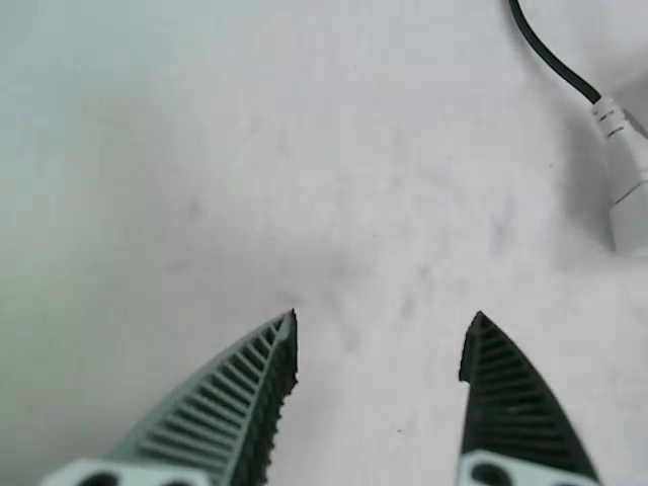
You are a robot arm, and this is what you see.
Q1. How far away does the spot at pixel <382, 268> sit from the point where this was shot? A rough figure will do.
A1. 18 cm from the camera.

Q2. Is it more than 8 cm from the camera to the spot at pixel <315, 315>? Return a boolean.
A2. true

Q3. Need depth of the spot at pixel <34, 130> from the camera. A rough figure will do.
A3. That's 20 cm.

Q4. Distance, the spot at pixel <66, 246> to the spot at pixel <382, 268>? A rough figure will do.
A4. Best guess: 13 cm.

